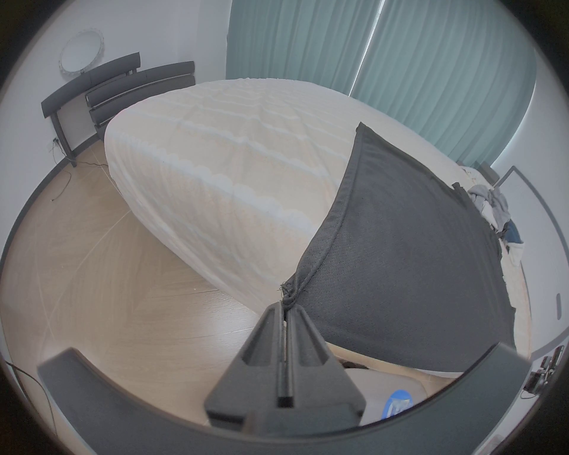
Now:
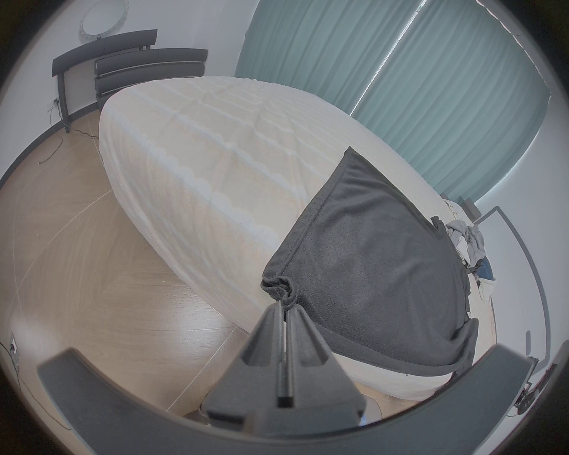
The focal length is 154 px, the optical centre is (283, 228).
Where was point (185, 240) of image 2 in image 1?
[213, 239]
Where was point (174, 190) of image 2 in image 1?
[193, 191]
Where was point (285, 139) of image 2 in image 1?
[294, 126]
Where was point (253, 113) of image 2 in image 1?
[255, 107]
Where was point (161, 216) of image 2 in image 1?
[184, 221]
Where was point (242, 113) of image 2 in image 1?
[245, 109]
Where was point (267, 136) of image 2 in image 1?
[275, 126]
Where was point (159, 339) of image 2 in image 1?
[197, 345]
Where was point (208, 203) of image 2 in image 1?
[231, 196]
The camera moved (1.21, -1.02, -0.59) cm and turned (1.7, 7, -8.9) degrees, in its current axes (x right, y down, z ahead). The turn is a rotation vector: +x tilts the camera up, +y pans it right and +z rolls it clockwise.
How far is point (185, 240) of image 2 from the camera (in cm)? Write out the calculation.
Match in image 1: (213, 239)
Lens distortion: too large to triangulate
Estimated depth ≈ 16.8 cm
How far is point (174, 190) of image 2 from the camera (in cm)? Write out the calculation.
Match in image 1: (193, 191)
Lens distortion: too large to triangulate
Estimated depth ≈ 14.7 cm
